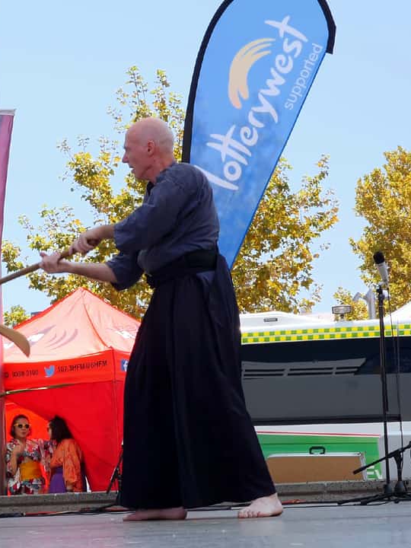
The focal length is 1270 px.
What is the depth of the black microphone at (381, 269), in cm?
1148.8
